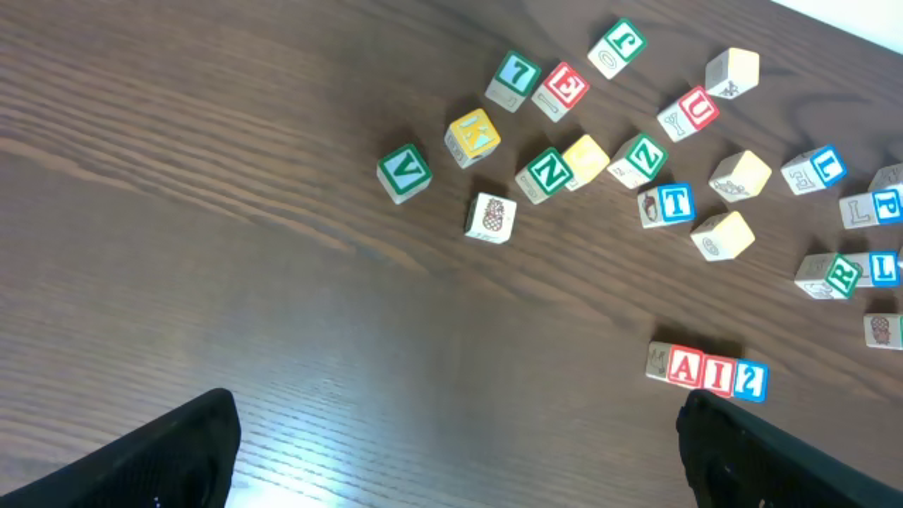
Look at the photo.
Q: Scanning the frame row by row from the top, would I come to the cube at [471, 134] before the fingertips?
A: yes
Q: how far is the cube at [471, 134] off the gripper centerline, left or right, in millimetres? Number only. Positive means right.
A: 13
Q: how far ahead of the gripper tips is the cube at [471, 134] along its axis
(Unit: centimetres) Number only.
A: 28.1
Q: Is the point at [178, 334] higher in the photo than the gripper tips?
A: yes
